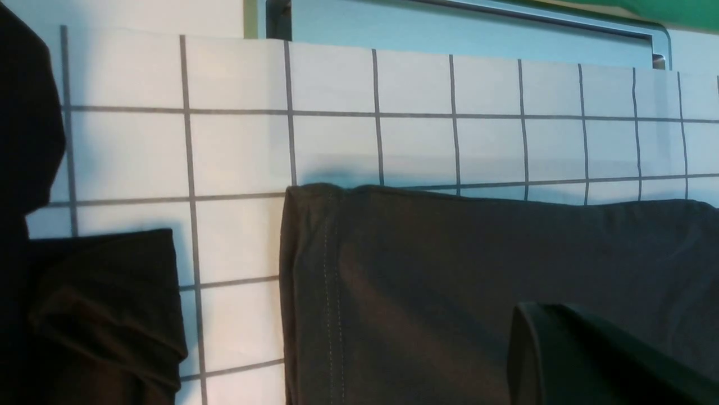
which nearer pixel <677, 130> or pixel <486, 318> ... pixel <486, 318>
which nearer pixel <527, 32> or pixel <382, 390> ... pixel <382, 390>
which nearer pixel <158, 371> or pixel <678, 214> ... pixel <158, 371>
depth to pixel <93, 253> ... 7.4 inches
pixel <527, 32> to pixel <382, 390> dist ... 8.4 inches
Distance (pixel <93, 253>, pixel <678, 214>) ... 13.4 inches
